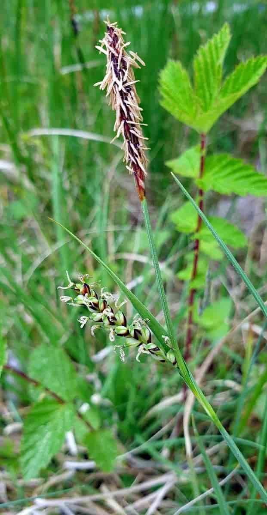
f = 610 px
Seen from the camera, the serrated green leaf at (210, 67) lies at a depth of five inches.
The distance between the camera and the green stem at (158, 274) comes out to four inches.
